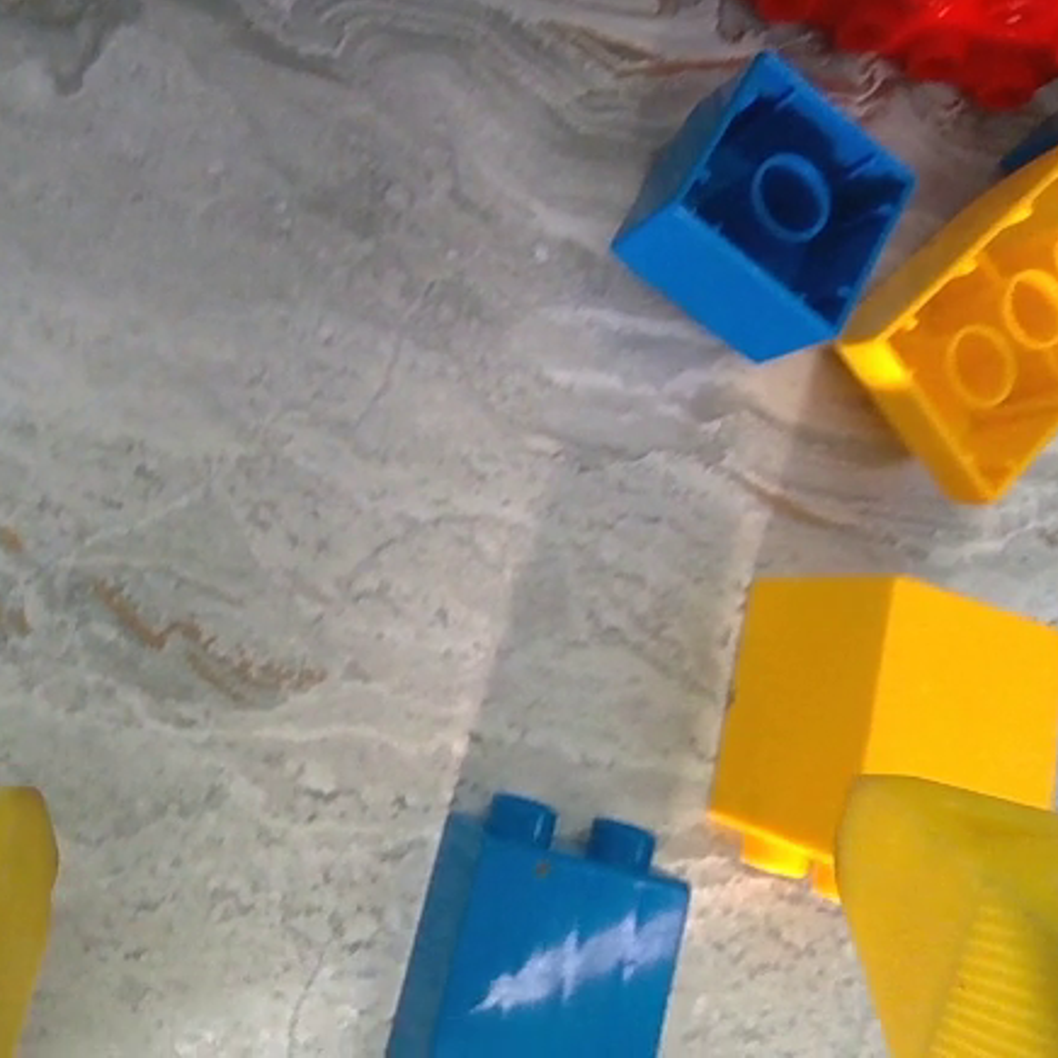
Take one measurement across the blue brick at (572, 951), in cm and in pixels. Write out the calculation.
Actual size ≈ 3.4 cm
Edges: (420, 919), (672, 973)
Apparent size = √((672 − 420)² + (973 − 919)²) = 258 px
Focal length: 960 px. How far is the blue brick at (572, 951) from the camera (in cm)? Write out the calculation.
Distance = focal length × actual size / apparent size = 960 × 3.4 / 258 = 12.7 cm
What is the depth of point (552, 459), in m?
0.147
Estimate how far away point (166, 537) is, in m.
0.129
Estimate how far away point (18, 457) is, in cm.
12.5
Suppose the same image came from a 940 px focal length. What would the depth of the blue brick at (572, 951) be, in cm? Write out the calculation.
Distance = focal length × actual size / apparent size = 940 × 3.4 / 258 = 12.4 cm
